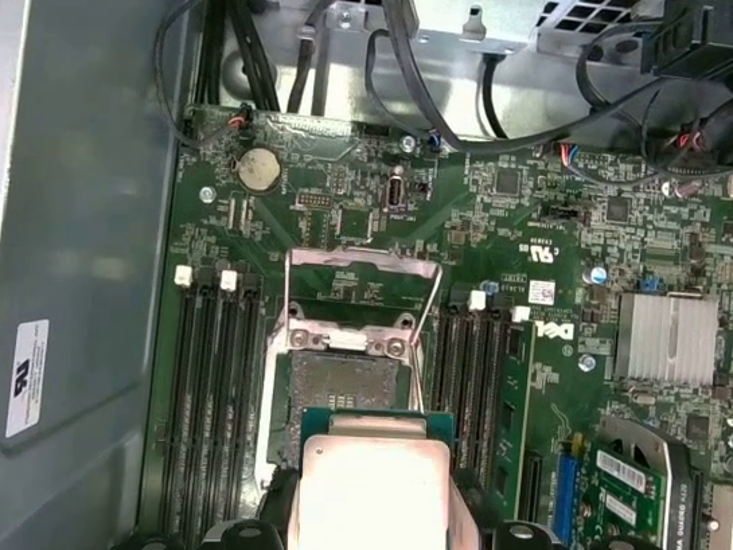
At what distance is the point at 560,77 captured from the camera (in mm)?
288

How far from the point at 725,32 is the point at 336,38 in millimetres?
170

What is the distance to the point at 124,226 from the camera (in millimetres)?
201

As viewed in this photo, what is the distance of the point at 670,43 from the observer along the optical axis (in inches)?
8.47

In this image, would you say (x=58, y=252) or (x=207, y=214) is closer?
(x=58, y=252)

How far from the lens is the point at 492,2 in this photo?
0.608 feet

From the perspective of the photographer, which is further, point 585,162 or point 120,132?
point 585,162

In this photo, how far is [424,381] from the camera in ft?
0.858

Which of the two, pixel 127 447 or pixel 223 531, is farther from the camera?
pixel 127 447

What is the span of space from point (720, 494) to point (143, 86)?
32.7 centimetres

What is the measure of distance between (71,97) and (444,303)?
0.180m

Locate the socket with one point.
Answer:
[334, 394]

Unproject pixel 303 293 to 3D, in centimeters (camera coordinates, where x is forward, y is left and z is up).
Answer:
(25.8, 3.1, -0.9)

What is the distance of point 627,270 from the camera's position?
0.274 metres

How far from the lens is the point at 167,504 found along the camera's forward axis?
248mm

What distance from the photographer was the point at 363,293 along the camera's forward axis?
261mm

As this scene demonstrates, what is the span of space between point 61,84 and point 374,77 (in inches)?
6.68

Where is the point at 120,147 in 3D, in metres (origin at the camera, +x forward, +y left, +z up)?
(0.190, 0.090, 0.047)
